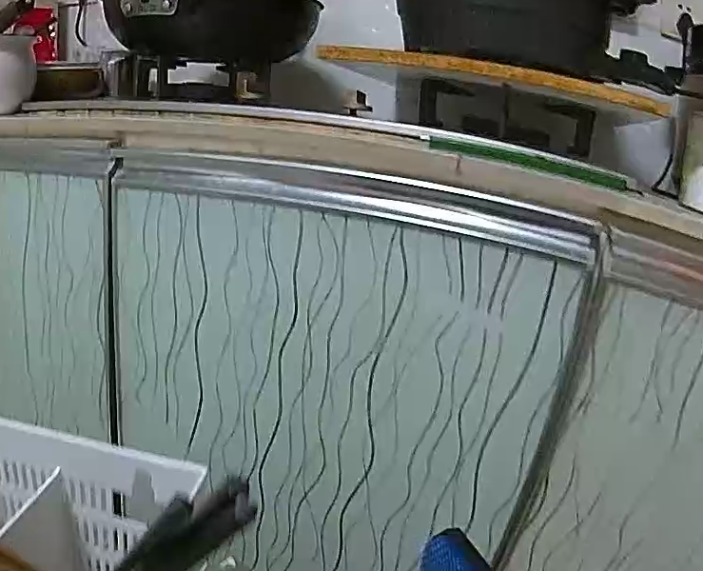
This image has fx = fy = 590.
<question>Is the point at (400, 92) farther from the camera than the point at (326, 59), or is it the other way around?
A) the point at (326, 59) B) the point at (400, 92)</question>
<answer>B</answer>
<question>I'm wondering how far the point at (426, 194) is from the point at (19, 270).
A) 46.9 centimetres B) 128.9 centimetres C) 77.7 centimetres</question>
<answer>A</answer>
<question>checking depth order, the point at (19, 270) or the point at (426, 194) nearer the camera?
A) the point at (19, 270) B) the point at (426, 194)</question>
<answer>B</answer>
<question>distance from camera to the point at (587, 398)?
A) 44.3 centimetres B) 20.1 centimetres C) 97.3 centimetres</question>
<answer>A</answer>
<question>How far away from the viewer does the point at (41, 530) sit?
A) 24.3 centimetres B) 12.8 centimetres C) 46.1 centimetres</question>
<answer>A</answer>
